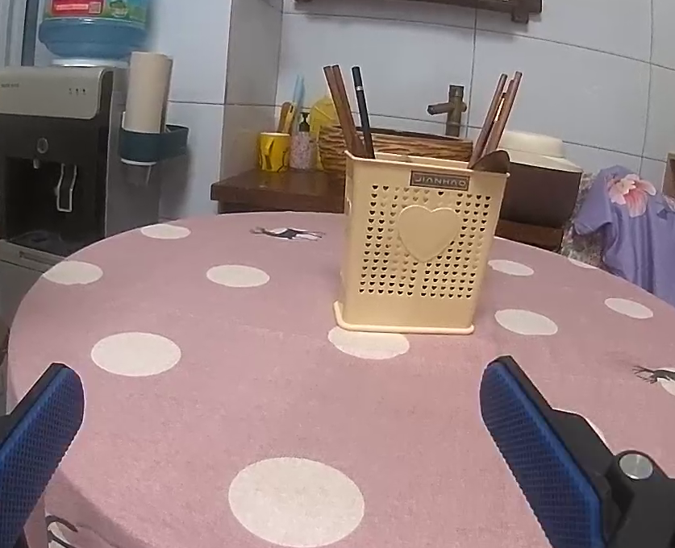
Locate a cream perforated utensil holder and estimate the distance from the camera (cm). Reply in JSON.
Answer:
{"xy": [415, 242], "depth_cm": 42.6}

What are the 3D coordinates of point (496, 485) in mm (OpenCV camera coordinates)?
(96, 126, 265)

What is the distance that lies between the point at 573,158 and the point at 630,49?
16.05 inches

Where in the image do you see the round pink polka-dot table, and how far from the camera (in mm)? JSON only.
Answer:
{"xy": [297, 408], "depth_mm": 325}

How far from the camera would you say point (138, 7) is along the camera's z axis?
92.1 cm

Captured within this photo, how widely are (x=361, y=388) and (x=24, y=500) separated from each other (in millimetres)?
298

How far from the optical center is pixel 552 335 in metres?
0.48

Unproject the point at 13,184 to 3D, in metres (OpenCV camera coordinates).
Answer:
(-0.736, -0.190, 0.940)

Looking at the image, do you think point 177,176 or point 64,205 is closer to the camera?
point 64,205

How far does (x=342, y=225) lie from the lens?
32.75 inches

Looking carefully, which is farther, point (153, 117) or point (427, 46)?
point (427, 46)

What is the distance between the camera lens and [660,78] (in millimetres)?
1238

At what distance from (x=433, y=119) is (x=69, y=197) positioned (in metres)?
1.02

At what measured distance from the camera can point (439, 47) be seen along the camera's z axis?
133.6 cm

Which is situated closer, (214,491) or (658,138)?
(214,491)

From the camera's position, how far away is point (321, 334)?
43.7 cm

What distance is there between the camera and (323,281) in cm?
56.5

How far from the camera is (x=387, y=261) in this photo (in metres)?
0.43

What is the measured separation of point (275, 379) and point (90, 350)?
0.15 metres

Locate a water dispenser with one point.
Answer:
(62, 159)
